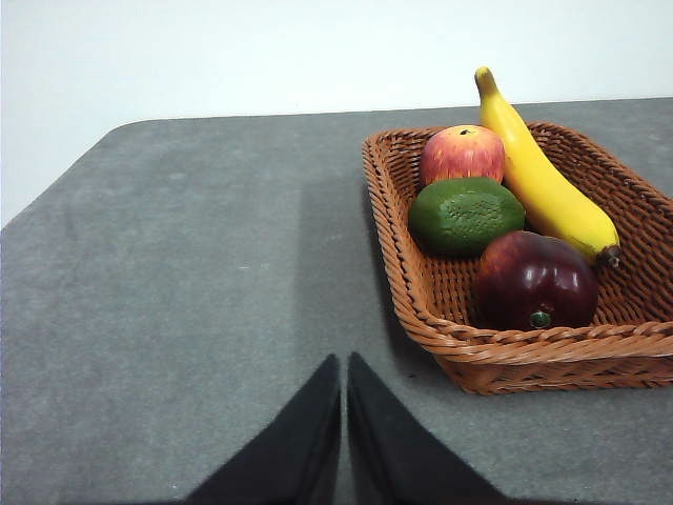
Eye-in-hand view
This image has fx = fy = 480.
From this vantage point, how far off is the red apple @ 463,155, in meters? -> Around 0.369 m.
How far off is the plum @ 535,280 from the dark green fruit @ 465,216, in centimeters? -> Roughly 8.5 cm in a straight line.
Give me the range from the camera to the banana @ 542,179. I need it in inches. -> Around 14.5 in.
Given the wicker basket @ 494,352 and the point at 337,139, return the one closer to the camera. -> The wicker basket @ 494,352, I think.
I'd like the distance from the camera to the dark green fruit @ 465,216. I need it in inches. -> The dark green fruit @ 465,216 sits about 12.9 in away.
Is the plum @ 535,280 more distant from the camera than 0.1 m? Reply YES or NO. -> YES
